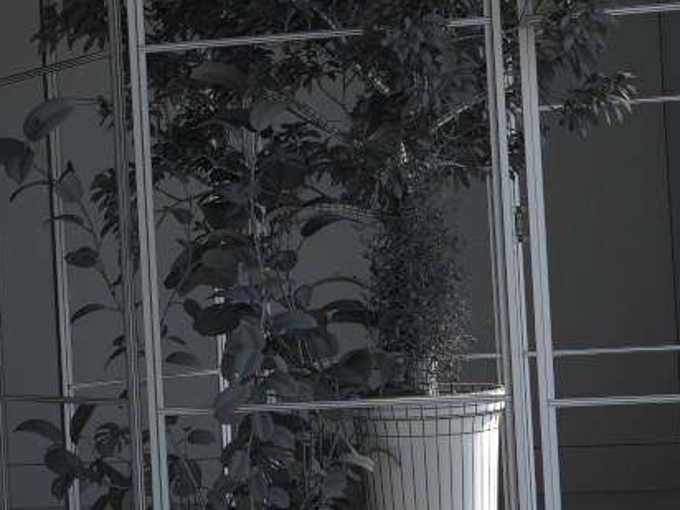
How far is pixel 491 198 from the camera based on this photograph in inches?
268

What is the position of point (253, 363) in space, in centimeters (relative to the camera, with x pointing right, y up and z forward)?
(-25, -32, 425)

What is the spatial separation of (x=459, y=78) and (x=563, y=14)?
0.35 m

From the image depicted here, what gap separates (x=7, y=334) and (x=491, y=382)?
3484mm

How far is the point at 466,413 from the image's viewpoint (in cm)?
510

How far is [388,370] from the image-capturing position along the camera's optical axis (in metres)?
5.18

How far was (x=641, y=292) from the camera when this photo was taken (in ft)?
33.1

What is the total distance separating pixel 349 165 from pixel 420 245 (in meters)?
0.71

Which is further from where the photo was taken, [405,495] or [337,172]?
[405,495]

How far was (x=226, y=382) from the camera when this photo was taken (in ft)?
19.9

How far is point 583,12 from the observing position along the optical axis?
4.16 metres

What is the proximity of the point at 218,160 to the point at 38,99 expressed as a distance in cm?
545

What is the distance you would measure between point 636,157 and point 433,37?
607cm

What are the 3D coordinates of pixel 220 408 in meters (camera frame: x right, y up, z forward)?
(-0.36, -0.46, 4.41)

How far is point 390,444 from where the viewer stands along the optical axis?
202 inches

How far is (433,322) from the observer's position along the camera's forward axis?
530 centimetres

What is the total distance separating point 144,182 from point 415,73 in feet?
2.94

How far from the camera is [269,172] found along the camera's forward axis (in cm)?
533

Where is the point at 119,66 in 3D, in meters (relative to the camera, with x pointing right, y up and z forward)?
(-0.68, 0.58, 4.51)
